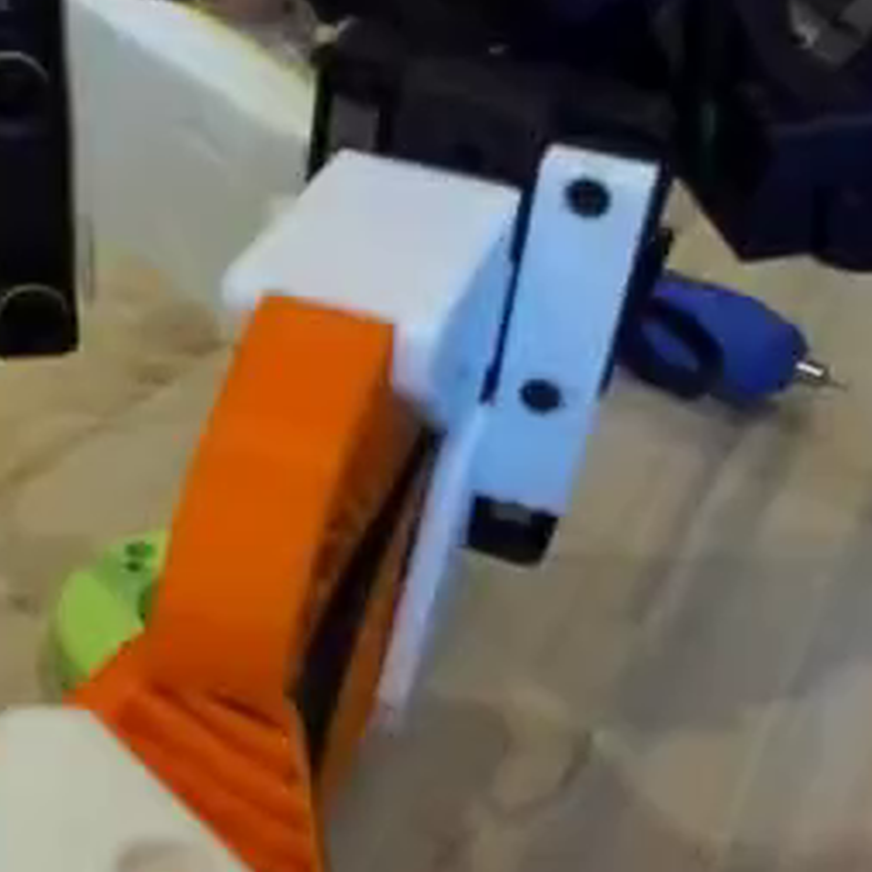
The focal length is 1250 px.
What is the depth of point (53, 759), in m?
0.121
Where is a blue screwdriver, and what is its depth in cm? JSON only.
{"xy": [718, 332], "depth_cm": 57.5}
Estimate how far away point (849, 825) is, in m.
0.390
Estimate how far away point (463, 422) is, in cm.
22.4
